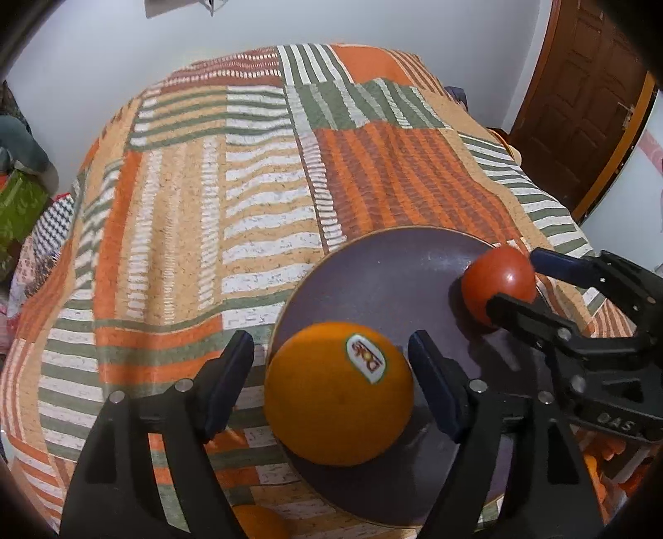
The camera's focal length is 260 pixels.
Q1. Range to the surface at (469, 286)?
[A] 25.0 centimeters
[B] 84.9 centimeters
[C] 46.1 centimeters
[D] 13.6 centimeters
A1. [D] 13.6 centimeters

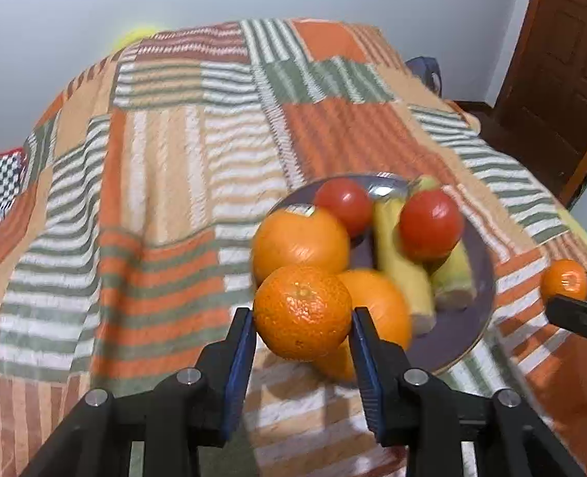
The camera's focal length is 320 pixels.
Q2. Range to the surface at (361, 442)?
[A] 31.4 centimeters
[B] 15.7 centimeters
A2. [B] 15.7 centimeters

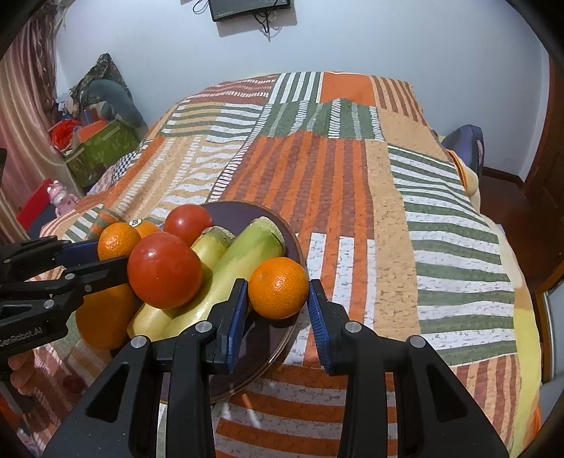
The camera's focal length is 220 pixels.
Q3. Range to the surface at (310, 65)?
[A] 86.9 centimeters
[B] 40.1 centimeters
A3. [A] 86.9 centimeters

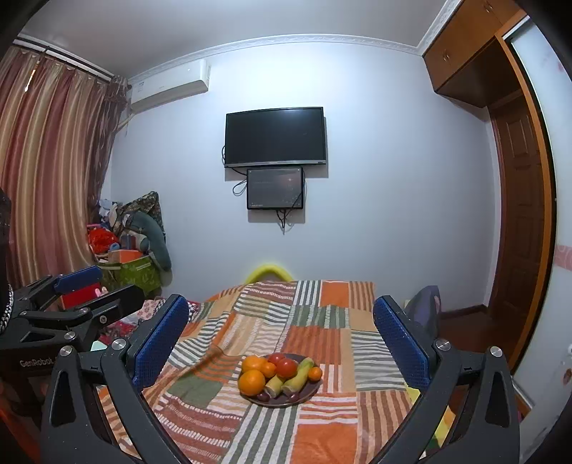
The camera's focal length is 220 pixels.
Q4. Range to the surface at (198, 58)?
[A] 70.2 centimeters
[B] 303.5 centimeters
[C] 146.0 centimeters
[D] 631.1 centimeters
A4. [C] 146.0 centimeters

